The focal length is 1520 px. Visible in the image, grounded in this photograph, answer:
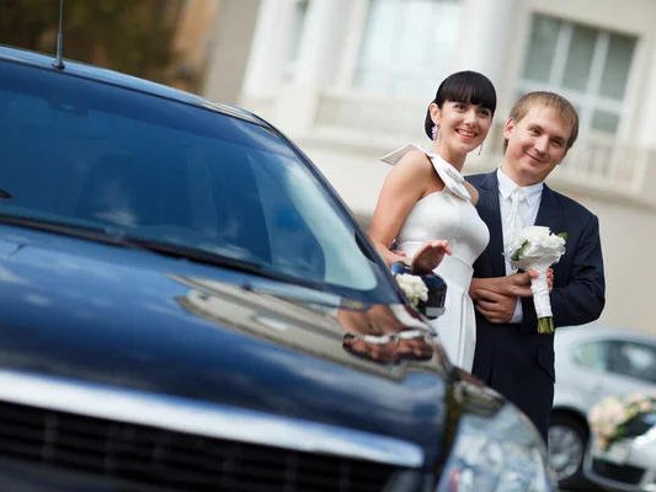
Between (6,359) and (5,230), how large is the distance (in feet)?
2.71

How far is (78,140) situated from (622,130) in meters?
20.5

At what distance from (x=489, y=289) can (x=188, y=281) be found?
195 centimetres

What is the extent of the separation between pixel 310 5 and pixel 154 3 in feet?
69.1

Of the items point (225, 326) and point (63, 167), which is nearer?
point (225, 326)

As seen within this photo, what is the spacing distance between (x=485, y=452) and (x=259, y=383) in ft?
1.73

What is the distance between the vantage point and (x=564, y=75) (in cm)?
2382

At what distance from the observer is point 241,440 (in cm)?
295

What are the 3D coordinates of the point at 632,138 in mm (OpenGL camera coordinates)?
(4825, 1709, -24155)

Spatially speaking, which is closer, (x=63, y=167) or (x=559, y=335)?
(x=63, y=167)

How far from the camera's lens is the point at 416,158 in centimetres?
531

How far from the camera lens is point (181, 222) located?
13.9 feet

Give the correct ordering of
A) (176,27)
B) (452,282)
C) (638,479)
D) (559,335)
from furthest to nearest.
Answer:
1. (176,27)
2. (559,335)
3. (638,479)
4. (452,282)

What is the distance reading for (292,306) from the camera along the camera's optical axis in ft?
12.2

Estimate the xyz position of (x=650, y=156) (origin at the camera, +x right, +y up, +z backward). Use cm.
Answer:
(496, 137, -2340)

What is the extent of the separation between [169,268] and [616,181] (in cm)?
2049

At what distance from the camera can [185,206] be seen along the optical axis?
432 centimetres

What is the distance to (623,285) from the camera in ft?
77.8

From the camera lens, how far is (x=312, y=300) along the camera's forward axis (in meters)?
3.86

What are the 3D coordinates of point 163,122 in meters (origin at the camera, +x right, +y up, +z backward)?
(-0.51, 0.38, -4.71)

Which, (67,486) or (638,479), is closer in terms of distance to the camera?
(67,486)

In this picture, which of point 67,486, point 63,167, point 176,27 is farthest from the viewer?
point 176,27

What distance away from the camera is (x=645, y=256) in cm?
2387
